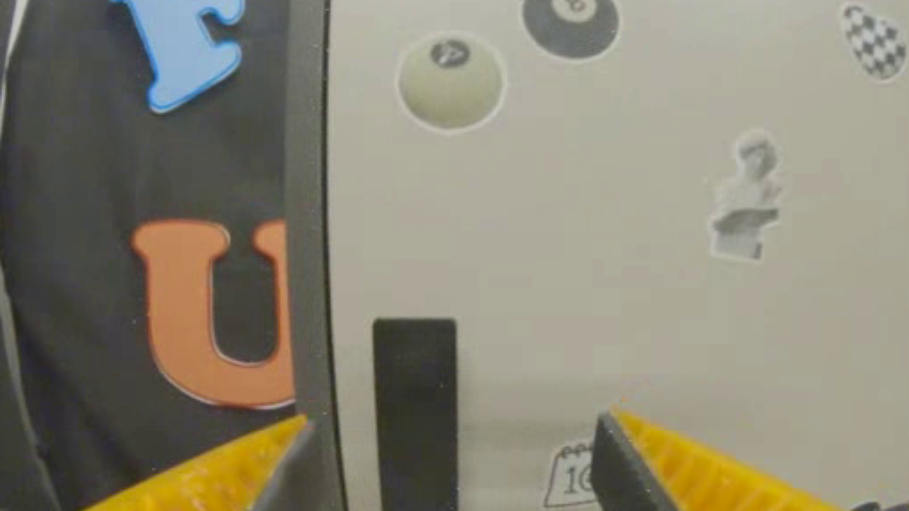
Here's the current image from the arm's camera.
If the black billiard ball at (x=570, y=16) and the dark vertical handle exchange spots in this image, where does the black billiard ball at (x=570, y=16) sit relative to the dark vertical handle, left or right?
left
After rotating the image 180 degrees, is the black billiard ball at (x=570, y=16) on the right or left of the dark vertical handle?
left
Suppose the image is rotated 180 degrees. Which of the dark vertical handle or the cream ball at (x=452, y=81) would end up nearer the top edge?
the dark vertical handle
